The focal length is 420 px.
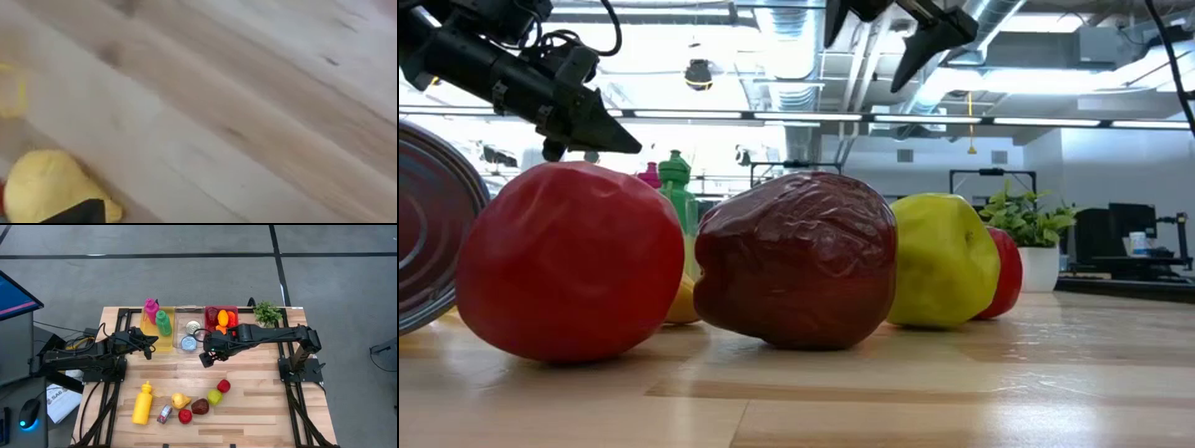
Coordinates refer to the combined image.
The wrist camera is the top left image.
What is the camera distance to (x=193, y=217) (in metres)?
0.341

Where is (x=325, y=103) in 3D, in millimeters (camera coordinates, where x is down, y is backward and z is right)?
(-6, -307, 94)

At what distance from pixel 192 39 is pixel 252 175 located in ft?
0.388

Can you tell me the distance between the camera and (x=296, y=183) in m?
0.314

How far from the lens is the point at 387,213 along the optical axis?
0.961 ft

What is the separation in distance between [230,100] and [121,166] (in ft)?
0.367

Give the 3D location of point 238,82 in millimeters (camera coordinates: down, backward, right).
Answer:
(-22, -327, 31)

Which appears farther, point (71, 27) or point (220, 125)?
point (71, 27)

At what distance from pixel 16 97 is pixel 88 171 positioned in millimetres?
100

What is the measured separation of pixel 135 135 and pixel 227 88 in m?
0.089

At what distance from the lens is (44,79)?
0.384 meters

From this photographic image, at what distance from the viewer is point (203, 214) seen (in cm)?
33.8

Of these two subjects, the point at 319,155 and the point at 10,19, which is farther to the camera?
the point at 10,19

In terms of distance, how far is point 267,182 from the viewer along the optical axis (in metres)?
0.321

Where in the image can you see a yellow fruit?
(49, 185)

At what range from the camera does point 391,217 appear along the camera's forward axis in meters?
0.292

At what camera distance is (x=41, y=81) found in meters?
0.384

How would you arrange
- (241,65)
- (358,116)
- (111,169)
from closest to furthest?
(358,116)
(241,65)
(111,169)
